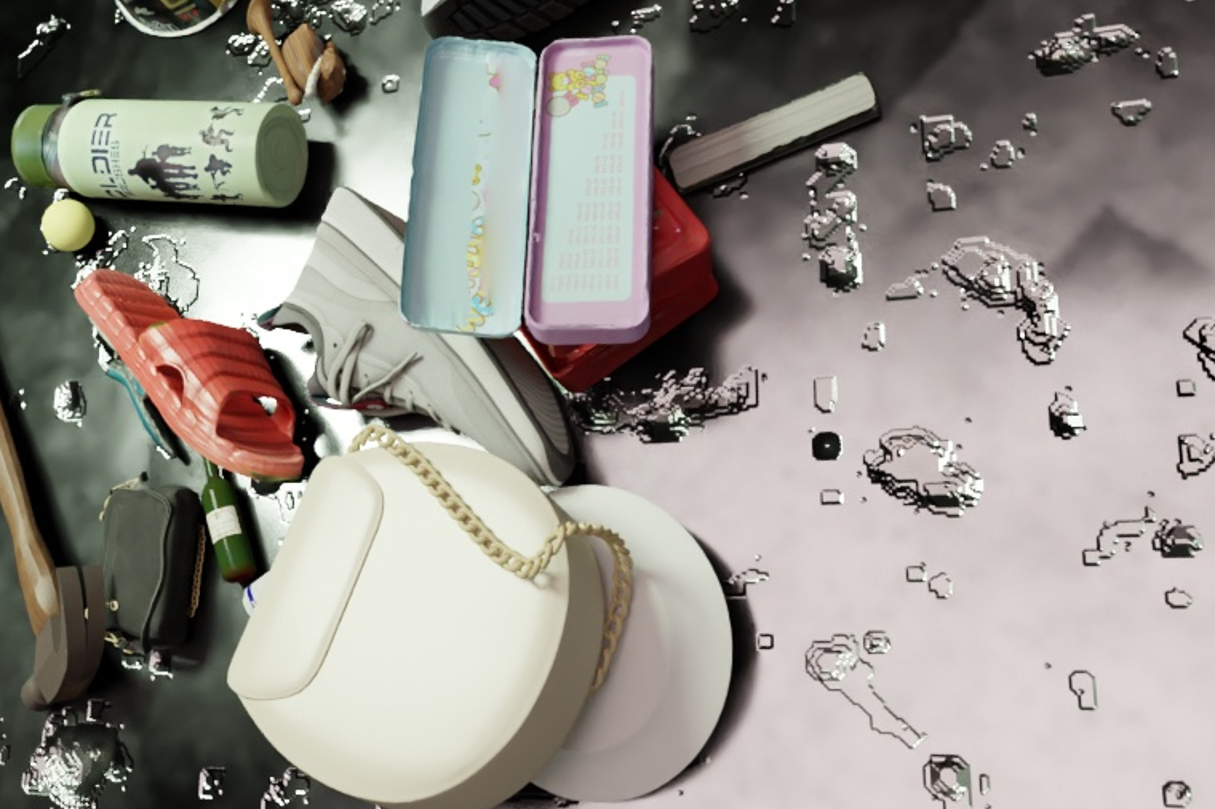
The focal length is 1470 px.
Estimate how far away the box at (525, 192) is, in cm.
89.2
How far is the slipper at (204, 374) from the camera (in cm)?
102.8
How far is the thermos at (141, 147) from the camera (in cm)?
111.0
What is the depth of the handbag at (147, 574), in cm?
103.3
